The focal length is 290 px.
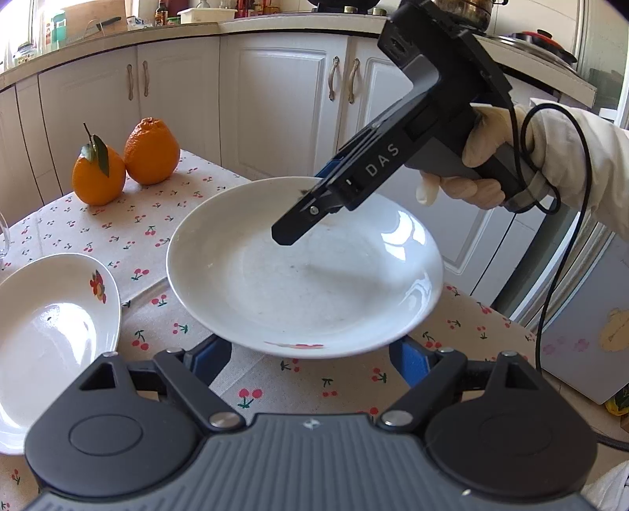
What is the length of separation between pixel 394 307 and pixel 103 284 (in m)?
0.210

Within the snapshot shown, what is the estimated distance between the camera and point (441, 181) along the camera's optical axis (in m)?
0.198

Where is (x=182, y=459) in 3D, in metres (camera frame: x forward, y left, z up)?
(0.045, 0.026, -0.039)

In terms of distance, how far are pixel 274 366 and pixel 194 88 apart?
4.011ft

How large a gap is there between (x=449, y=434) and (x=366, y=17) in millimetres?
855

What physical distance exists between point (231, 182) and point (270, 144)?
0.797 m

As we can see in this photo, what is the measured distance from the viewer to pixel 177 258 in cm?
16.0

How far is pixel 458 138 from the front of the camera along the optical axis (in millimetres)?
166

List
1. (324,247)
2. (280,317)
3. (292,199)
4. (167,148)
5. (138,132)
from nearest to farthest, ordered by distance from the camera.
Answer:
(280,317), (324,247), (292,199), (138,132), (167,148)

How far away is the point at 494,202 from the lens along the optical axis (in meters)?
0.192

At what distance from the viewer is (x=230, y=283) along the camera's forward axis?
0.596 feet

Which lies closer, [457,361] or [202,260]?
[457,361]

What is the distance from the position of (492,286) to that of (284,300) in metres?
0.850

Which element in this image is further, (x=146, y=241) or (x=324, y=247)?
(x=146, y=241)

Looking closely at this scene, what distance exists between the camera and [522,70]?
40.8cm

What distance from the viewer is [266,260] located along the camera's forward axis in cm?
20.3

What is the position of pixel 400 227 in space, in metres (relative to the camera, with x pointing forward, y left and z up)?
(0.200, -0.062, 0.026)

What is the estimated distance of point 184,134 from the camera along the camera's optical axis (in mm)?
1086

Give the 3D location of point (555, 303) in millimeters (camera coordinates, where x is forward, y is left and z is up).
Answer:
(439, -496, -80)

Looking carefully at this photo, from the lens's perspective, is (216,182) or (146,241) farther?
(216,182)

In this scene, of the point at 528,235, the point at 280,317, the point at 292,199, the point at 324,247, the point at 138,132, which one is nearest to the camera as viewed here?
the point at 280,317

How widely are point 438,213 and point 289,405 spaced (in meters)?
0.783

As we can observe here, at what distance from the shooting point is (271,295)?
0.585ft
